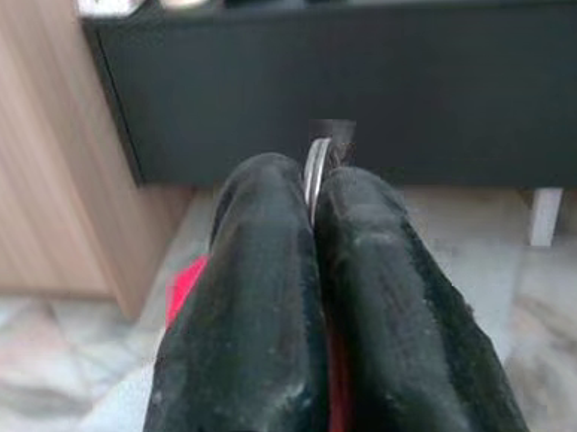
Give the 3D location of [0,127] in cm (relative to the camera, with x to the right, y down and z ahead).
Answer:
(-44.7, -13.8, 90.4)

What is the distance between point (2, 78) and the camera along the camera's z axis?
33.13 inches

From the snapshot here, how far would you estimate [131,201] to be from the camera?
115.1cm

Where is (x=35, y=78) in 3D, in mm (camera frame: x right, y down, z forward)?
(-373, -203, 852)

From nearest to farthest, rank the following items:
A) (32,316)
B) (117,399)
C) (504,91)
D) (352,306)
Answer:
(352,306), (504,91), (117,399), (32,316)

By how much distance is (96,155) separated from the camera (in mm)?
1017

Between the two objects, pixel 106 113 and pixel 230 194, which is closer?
pixel 230 194

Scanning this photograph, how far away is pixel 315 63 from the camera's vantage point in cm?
93.4

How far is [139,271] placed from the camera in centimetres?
120.1

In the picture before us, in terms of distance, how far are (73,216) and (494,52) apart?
0.72 meters

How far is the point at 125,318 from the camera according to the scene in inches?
46.37

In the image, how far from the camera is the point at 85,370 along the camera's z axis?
113.4cm

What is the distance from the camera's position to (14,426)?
1060 mm

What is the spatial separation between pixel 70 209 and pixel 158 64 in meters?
0.28

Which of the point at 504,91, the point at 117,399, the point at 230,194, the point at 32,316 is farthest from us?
the point at 32,316

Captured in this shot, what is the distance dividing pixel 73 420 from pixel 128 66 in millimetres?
617

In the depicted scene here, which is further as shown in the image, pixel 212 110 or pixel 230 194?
pixel 212 110

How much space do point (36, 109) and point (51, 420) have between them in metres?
0.55

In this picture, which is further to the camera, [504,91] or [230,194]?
[504,91]

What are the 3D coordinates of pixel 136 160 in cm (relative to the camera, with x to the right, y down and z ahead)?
(-28.9, -10.8, 112.2)

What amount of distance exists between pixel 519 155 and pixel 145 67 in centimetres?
63.5

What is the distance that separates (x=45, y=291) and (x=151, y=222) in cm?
24.3

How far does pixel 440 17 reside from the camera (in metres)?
0.86
